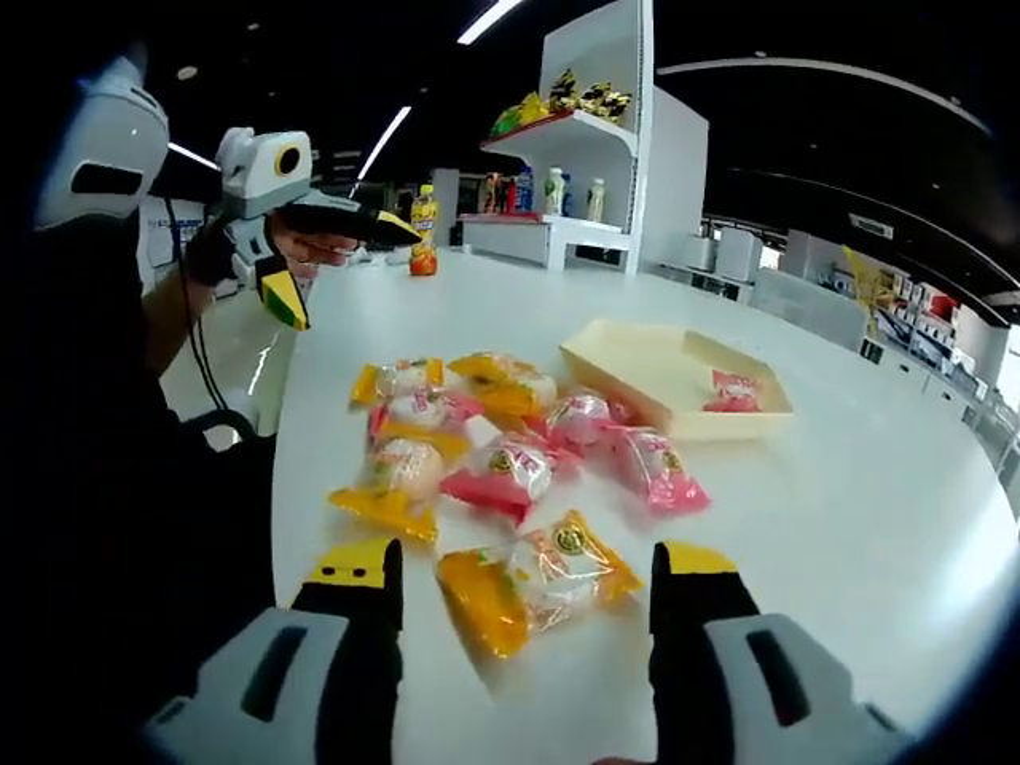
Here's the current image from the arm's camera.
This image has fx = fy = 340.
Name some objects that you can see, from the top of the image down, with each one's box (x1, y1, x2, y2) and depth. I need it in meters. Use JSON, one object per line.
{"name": "white display shelf", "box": [481, 110, 638, 161], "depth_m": 1.048}
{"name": "blue bottle", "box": [515, 166, 534, 212], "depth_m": 1.137}
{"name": "white bottle", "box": [545, 167, 566, 215], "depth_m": 0.964}
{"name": "white bottle", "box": [586, 177, 606, 223], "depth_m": 1.048}
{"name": "yellow drink bottle", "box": [410, 185, 438, 276], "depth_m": 0.661}
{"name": "beige tray", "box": [559, 319, 792, 440], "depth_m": 0.305}
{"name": "orange wrapped candy", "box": [448, 352, 558, 418], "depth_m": 0.230}
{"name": "gold snack package", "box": [351, 359, 445, 405], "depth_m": 0.226}
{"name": "pink wrapped candy", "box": [703, 370, 760, 413], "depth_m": 0.222}
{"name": "pink wrapped candy", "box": [368, 386, 483, 441], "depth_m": 0.190}
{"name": "pink wrapped candy", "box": [529, 390, 626, 456], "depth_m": 0.195}
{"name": "pink wrapped candy", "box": [606, 427, 711, 516], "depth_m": 0.164}
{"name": "pink wrapped candy", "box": [440, 434, 577, 524], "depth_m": 0.141}
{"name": "gold snack package", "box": [328, 434, 469, 542], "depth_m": 0.132}
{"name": "orange wrapped candy", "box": [437, 510, 642, 658], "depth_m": 0.095}

